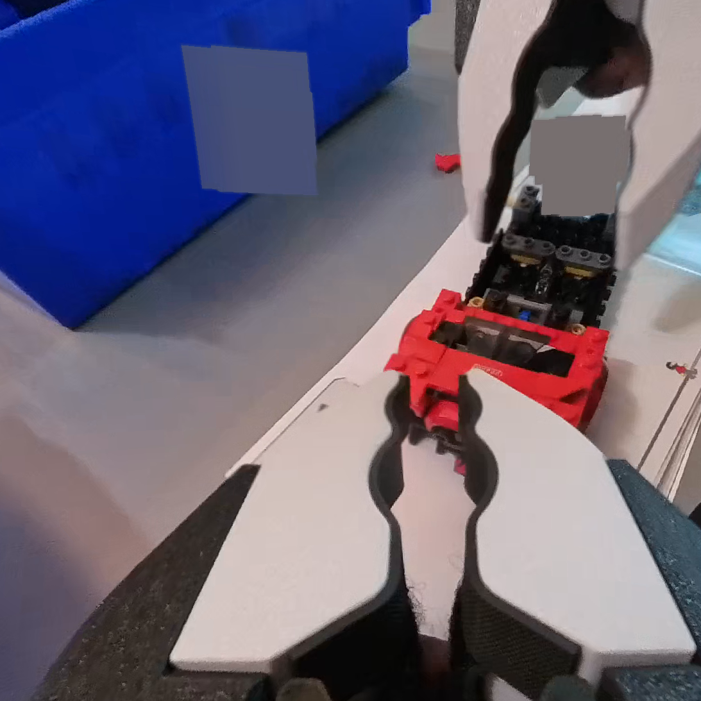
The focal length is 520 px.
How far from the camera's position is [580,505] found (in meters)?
0.077

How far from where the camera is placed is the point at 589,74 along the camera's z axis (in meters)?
0.199

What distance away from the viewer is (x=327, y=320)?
0.236 meters

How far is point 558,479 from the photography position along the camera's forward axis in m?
0.083

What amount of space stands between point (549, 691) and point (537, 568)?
18 millimetres

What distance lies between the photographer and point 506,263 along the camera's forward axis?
221 mm

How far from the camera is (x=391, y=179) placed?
0.979 feet

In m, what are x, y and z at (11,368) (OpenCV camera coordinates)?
(-0.140, 0.011, 0.252)

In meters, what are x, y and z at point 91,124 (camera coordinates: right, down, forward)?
(-0.092, -0.082, 0.227)

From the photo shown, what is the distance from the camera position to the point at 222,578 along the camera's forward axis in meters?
0.075

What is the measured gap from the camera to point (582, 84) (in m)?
0.203

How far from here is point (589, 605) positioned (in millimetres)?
61

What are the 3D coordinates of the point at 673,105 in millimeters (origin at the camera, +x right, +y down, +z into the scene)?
(96, -71, 145)
